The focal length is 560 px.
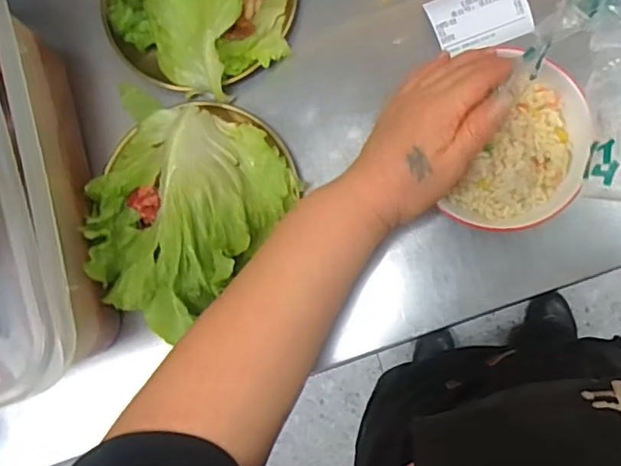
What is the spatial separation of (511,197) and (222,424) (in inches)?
9.65

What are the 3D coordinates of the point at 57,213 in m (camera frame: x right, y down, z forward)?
(-0.170, -0.015, 0.401)

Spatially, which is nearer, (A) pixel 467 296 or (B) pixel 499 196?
(B) pixel 499 196

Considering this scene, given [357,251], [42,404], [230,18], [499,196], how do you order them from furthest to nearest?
[42,404]
[230,18]
[499,196]
[357,251]

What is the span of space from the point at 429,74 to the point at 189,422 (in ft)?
0.864

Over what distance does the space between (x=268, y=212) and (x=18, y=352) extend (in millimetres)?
190

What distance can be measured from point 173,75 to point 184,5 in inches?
2.23

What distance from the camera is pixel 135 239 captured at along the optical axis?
17.80 inches

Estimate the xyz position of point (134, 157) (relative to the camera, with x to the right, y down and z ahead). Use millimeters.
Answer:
(-140, -62, 467)

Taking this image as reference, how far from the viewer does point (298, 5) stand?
47.6 cm

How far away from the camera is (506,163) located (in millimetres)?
382

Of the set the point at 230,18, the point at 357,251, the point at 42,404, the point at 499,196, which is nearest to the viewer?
the point at 357,251

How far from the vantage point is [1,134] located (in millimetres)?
390

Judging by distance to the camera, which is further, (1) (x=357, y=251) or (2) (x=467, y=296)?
(2) (x=467, y=296)

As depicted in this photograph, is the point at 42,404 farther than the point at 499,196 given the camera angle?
Yes

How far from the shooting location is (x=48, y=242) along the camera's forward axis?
38.8 centimetres

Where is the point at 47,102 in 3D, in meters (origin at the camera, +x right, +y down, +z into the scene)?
(-0.199, -0.101, 0.445)

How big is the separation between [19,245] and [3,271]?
0.063 ft

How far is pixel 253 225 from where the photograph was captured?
0.447 metres

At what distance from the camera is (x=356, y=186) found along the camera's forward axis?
34.9cm

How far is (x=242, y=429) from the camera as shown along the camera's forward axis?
31.6cm

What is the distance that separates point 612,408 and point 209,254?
29.5cm

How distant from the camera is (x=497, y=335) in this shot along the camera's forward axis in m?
1.212
